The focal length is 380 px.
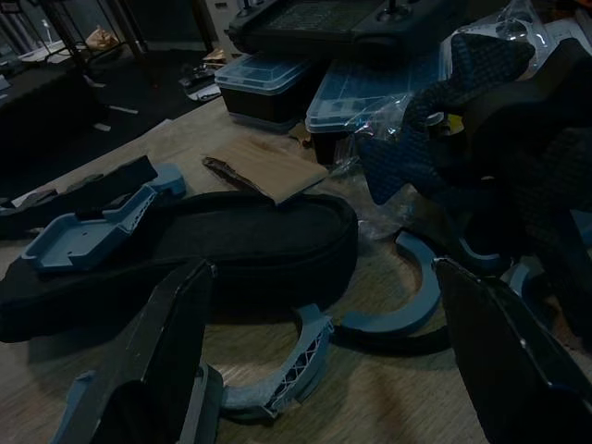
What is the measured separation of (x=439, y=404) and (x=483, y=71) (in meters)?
0.140

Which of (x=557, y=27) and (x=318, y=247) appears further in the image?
(x=557, y=27)

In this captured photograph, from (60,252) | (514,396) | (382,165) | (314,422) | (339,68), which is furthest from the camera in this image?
(339,68)

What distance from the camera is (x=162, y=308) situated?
0.078 metres

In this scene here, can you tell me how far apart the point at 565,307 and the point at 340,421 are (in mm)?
100

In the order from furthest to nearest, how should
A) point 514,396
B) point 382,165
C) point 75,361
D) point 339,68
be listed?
point 339,68
point 75,361
point 382,165
point 514,396

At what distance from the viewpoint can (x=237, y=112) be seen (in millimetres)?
363

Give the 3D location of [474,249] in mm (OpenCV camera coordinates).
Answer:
(85, 13, 183)

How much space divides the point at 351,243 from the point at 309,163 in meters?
0.077

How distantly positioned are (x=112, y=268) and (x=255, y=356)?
8.7 cm

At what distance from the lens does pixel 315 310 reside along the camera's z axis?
0.177 metres

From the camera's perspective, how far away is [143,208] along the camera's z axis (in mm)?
230

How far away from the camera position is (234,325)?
0.197 meters

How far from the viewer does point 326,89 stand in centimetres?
27.3

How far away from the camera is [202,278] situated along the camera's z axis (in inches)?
3.79

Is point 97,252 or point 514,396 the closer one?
point 514,396

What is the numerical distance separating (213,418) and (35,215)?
231 millimetres

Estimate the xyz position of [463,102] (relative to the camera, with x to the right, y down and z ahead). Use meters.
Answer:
(0.073, -0.054, 0.166)

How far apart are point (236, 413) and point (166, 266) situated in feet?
0.238

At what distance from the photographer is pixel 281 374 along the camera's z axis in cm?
15.5

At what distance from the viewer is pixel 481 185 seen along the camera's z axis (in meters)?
0.174

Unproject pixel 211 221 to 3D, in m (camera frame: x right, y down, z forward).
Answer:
(-0.054, -0.001, 0.229)

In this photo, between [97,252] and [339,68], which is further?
[339,68]
